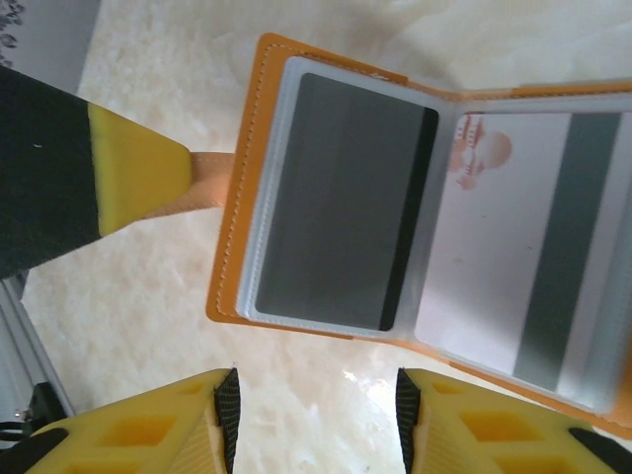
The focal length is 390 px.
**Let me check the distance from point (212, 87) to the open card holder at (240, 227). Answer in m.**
0.159

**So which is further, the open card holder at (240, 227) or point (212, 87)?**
point (212, 87)

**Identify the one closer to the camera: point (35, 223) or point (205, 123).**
point (35, 223)

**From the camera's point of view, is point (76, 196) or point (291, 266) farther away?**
point (291, 266)

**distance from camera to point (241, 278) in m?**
0.136

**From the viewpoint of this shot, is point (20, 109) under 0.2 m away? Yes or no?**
yes

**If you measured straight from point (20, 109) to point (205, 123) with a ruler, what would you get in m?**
0.172

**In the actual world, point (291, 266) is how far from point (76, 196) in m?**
0.068

